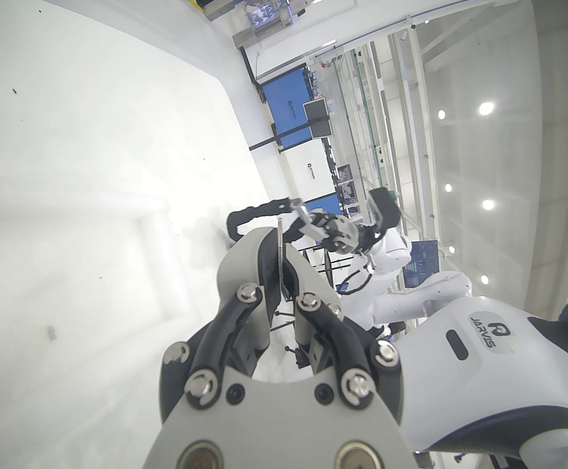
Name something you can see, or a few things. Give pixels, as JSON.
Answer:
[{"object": "black sleeved cable", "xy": [253, 212]}]

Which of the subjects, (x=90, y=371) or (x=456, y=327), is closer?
(x=90, y=371)

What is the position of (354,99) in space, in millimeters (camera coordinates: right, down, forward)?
(1801, -3560, 5058)

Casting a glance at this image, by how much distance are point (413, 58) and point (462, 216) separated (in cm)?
344.2

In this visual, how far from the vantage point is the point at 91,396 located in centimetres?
16.7

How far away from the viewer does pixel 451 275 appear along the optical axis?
60.5cm

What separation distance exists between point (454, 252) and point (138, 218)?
21.395 feet

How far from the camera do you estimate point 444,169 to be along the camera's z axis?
4.658m

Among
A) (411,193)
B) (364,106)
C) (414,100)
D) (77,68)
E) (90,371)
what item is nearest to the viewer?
(90,371)

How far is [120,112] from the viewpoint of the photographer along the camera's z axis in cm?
27.1

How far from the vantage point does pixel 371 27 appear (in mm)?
3208

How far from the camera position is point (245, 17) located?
335.9cm

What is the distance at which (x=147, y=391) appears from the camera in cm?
21.6

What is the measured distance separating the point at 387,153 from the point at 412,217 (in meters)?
1.876

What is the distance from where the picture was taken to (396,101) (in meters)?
4.894

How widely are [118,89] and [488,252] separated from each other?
19.653ft

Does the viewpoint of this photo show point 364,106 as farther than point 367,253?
Yes

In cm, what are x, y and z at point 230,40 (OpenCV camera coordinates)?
(-83.1, -332.8, 327.5)
